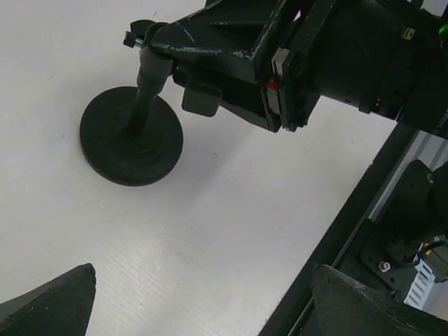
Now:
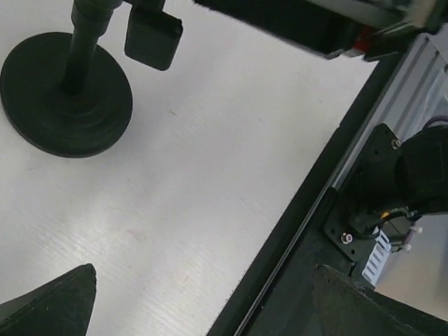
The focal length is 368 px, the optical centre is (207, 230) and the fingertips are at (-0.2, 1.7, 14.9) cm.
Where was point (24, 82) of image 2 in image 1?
[98, 127]
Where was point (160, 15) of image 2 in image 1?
[207, 85]
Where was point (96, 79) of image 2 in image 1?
[155, 123]
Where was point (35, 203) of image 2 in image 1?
[101, 226]
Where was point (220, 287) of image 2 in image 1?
[260, 308]
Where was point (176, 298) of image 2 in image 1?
[219, 315]
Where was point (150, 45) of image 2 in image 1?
[200, 102]
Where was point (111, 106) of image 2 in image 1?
[165, 145]
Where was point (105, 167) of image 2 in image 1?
[159, 196]
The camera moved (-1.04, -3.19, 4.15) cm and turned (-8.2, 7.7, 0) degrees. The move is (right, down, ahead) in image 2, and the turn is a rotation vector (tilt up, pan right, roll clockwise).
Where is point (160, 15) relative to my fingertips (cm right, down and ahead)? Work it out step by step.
Same point in image 1: (207, 85)
Lens distortion: small
Without the rotation = (207, 85) rotated by (8.2, -7.7, 0) degrees = (155, 18)
Disparity in x = 155 - 160 = -5 px, too small to triangulate
Estimated depth: about 17.8 cm
Right of the camera = (x - centre x) * depth / focal length = (160 - 207) * 17.8 / 368 = -2.3 cm
Down from the camera = (y - centre y) * depth / focal length = (15 - 230) * 17.8 / 368 = -10.4 cm
From the fingertips = (right, down, depth) - fingertips = (-2.3, -10.4, 17.8) - (-0.2, 1.7, 14.9) = (-2.1, -12.1, 2.9) cm
Between the fingers? no
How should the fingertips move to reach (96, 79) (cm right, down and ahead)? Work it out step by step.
Same point in image 1: (155, 123)
Lens distortion: too large to triangulate
Estimated depth: about 32.8 cm
Right of the camera = (x - centre x) * depth / focal length = (96 - 207) * 32.8 / 368 = -9.9 cm
Down from the camera = (y - centre y) * depth / focal length = (79 - 230) * 32.8 / 368 = -13.5 cm
From the fingertips = (right, down, depth) - fingertips = (-9.9, -13.5, 32.8) - (-0.2, 1.7, 14.9) = (-9.7, -15.2, 17.9) cm
Between the fingers? no
